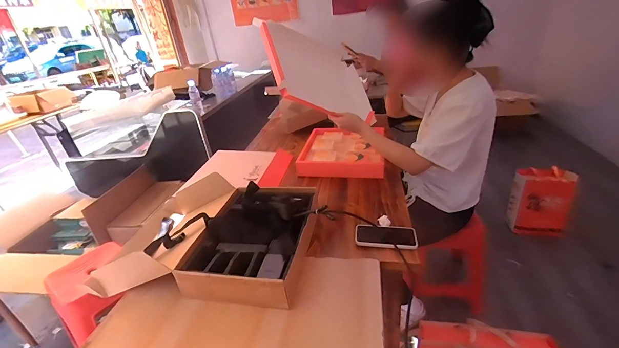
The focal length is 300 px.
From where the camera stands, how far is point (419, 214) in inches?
55.40

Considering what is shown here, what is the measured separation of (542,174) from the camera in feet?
6.82

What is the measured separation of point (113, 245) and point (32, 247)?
0.84 metres

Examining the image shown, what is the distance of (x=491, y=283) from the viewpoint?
168.2 cm

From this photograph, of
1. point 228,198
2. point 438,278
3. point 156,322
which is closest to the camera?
point 156,322

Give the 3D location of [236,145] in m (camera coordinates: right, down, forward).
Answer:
(-0.622, -0.242, 2.587)

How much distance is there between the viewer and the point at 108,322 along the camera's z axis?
2.165 ft

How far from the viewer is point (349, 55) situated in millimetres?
2530

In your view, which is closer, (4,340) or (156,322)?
(156,322)

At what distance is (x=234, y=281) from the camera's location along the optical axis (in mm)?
623

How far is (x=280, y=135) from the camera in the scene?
5.117 ft

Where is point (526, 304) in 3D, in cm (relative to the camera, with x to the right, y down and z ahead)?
(118.3, 71.1, 165.7)

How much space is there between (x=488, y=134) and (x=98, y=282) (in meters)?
1.25

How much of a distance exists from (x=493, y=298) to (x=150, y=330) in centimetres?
169.9

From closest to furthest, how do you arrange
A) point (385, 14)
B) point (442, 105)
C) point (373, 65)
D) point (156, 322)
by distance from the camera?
1. point (156, 322)
2. point (442, 105)
3. point (385, 14)
4. point (373, 65)

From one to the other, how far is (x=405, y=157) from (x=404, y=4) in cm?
114.3

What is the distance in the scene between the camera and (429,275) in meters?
1.51

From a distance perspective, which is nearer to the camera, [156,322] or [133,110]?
[156,322]

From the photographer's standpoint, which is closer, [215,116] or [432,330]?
[432,330]

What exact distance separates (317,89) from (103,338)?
1.15m

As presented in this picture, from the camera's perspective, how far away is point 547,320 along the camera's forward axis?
160.2 cm

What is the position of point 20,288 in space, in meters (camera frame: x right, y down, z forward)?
(-1.355, 0.538, 1.426)

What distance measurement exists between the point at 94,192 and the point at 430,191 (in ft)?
7.39
